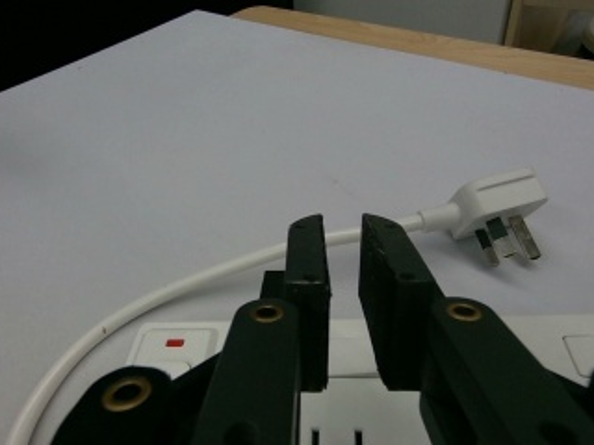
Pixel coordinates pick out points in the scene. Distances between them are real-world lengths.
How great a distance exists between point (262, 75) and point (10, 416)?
0.298 meters

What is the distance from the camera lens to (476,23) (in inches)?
47.68

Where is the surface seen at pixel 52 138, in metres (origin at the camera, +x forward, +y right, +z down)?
(0.327, -0.196, -0.068)

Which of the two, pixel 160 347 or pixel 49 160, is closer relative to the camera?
pixel 160 347

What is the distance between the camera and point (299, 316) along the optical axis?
0.252 ft

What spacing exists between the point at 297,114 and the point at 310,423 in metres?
0.229

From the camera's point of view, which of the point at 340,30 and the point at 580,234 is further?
the point at 340,30

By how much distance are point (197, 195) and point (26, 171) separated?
5.76 inches

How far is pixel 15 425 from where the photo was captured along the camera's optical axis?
152mm

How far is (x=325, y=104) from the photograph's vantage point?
0.306 m

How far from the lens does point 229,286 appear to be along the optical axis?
0.193m

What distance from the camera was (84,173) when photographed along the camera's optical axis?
0.283 metres

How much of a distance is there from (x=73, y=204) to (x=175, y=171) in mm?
66

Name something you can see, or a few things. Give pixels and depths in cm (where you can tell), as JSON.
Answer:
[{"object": "power strip", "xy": [542, 349]}, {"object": "plug", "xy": [500, 199], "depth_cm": 16.5}]

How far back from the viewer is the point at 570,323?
130 mm

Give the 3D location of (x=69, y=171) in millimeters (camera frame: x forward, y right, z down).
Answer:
(288, -161, -36)

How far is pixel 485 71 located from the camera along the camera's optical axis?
305 millimetres

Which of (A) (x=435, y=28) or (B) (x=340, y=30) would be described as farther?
(A) (x=435, y=28)
